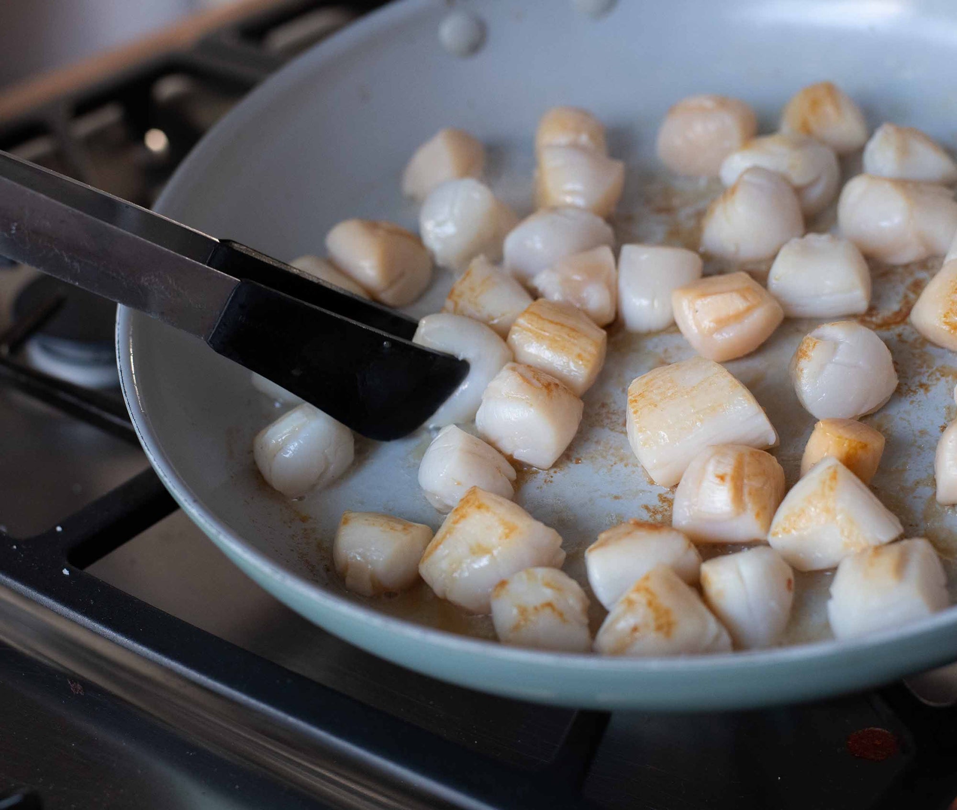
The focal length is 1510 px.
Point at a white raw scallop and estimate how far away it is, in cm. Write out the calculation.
Position in the image: (690, 416)
Edge pixels: (627, 426), (759, 405)
Size in the image = √((759 - 627)² + (426 - 405)²) = 134 px
Actual size ≈ 3.5 cm
Distance = focal length · actual size / size in the image = 1510 · 3.5 / 134 = 39.4 cm
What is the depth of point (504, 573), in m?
0.375
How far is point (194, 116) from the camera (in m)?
0.589
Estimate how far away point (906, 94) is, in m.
0.494
